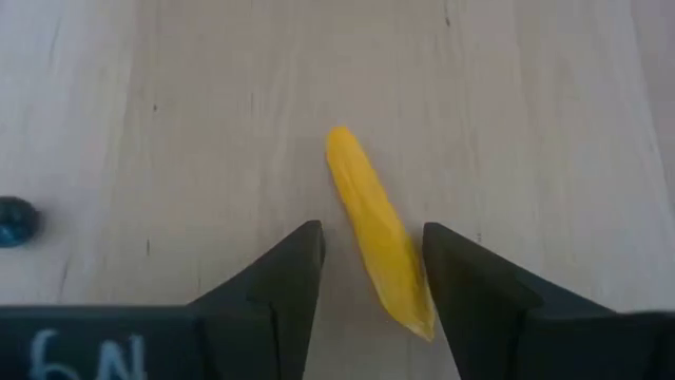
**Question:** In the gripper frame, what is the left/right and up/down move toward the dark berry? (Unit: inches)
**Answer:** 4.0 inches to the left, then 0.5 inches up

